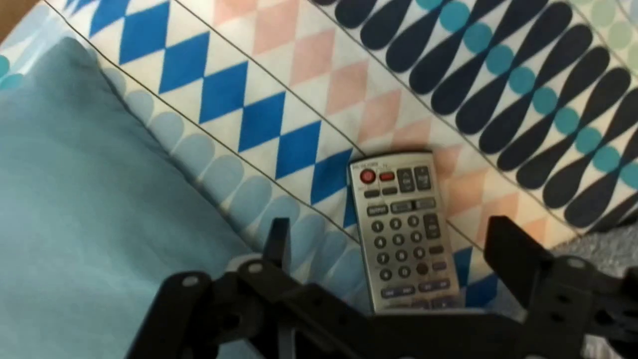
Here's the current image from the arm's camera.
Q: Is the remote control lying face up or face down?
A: Face up
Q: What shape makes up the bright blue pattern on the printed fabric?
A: Diamonds
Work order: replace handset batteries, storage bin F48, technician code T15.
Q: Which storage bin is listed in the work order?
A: F48
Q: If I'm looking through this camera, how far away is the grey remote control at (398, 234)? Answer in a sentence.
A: Its depth is about 204 mm.
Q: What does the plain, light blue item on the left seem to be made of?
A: It seems to be made of soft fabric.
